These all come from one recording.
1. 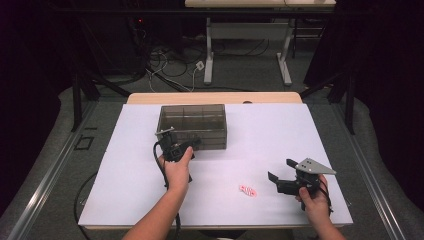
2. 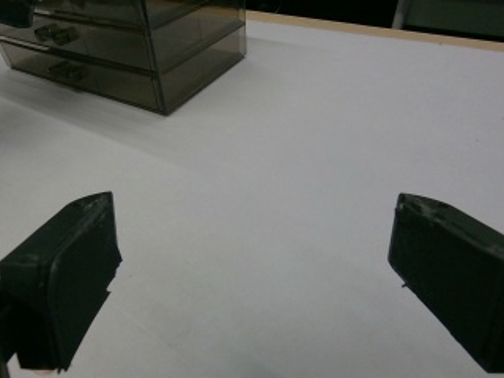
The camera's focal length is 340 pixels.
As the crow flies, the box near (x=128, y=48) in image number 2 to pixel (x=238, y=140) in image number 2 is 10.9 cm.
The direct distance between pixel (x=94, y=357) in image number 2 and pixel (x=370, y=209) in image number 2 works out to 15.9 cm.
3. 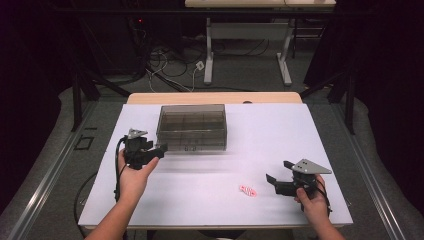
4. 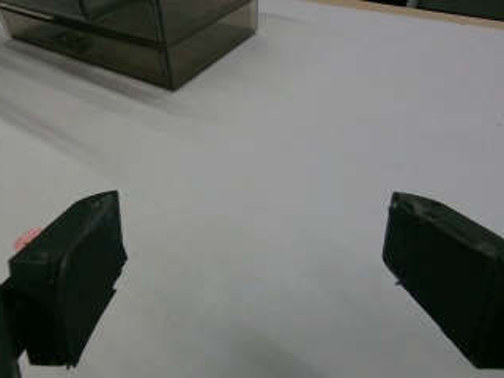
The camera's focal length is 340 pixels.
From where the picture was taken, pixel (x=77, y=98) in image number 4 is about 26.2 cm away.
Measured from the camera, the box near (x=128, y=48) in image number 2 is 24.9 cm away.
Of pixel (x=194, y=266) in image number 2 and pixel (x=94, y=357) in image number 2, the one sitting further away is pixel (x=194, y=266) in image number 2.
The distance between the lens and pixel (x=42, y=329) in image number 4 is 6.1 cm.
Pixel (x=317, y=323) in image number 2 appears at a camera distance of 15.2 cm.
